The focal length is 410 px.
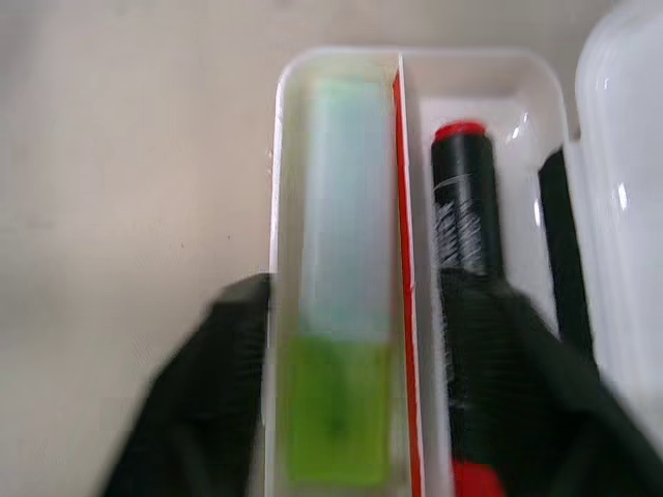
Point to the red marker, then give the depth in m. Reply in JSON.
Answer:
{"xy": [463, 229], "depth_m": 0.121}

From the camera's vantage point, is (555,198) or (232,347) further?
(555,198)

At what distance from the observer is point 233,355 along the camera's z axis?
72 millimetres

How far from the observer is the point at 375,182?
4.84 inches

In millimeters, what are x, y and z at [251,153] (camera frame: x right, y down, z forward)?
(-25, -31, 136)

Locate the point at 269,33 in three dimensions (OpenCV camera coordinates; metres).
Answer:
(-0.020, -0.078, 0.147)

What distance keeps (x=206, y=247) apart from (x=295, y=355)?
0.148 ft

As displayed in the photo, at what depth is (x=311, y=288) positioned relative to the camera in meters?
0.114

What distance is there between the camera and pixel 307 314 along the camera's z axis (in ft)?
0.368

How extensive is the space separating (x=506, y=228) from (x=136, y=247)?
0.391 feet

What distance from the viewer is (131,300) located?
0.125m

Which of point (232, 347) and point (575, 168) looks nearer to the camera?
point (232, 347)

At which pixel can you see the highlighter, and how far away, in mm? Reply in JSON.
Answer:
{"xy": [347, 269], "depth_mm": 115}

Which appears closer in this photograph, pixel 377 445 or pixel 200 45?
pixel 377 445

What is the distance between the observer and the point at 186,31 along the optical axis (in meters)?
0.148

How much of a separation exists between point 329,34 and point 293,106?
0.033 meters

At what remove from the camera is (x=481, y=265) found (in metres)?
0.118

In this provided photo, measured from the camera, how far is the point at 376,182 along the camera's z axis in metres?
0.123
